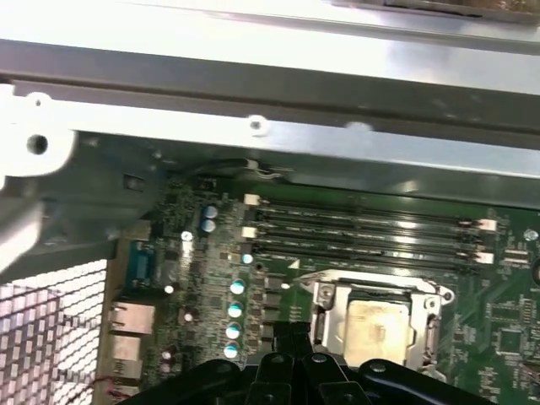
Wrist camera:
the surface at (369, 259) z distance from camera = 8.7 inches
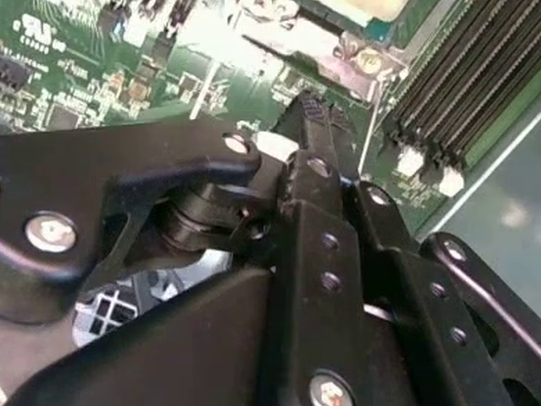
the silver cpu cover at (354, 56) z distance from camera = 7.9 inches
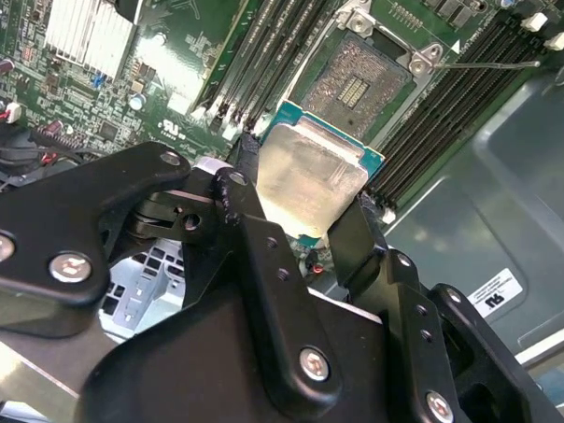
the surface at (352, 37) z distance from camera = 8.7 inches
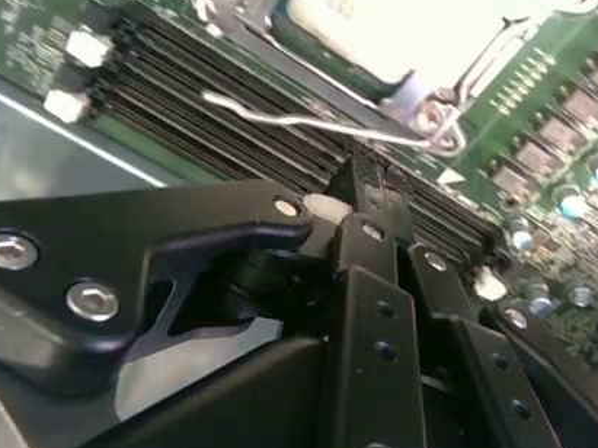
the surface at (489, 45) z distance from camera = 6.3 inches
